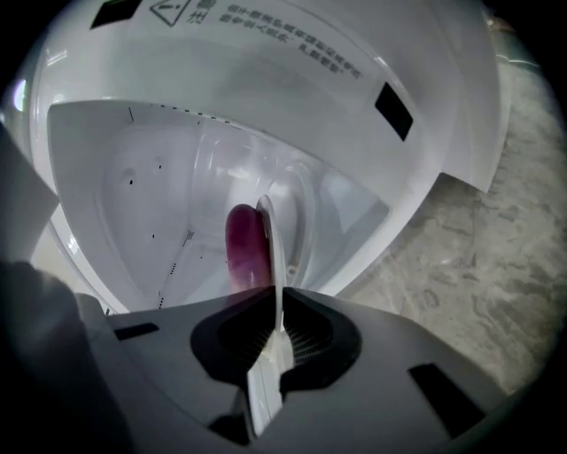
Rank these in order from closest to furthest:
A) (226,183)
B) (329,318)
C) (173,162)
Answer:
(329,318) < (173,162) < (226,183)

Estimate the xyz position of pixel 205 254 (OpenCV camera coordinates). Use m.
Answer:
(-0.194, 0.074, 0.306)

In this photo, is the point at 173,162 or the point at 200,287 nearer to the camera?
the point at 173,162

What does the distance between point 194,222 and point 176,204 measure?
9.8 centimetres

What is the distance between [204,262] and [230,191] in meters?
0.181

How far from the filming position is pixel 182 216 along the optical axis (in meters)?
0.271

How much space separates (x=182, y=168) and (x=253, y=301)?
0.883 feet

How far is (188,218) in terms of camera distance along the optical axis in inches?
12.03

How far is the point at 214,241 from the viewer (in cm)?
34.3

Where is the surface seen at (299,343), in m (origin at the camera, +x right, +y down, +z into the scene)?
(0.012, 0.088, 0.079)

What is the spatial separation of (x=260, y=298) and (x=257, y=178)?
0.273 meters

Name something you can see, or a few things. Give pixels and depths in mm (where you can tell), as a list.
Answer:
- purple eggplant (244,247): 121 mm
- white plate (273,257)

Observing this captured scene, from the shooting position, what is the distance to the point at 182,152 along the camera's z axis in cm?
19.0

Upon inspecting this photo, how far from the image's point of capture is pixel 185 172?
22.4 centimetres

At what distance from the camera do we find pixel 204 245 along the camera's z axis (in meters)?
0.322

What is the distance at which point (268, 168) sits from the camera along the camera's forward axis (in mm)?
287

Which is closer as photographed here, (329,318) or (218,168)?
(329,318)

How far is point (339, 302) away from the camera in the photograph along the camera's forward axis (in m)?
0.076
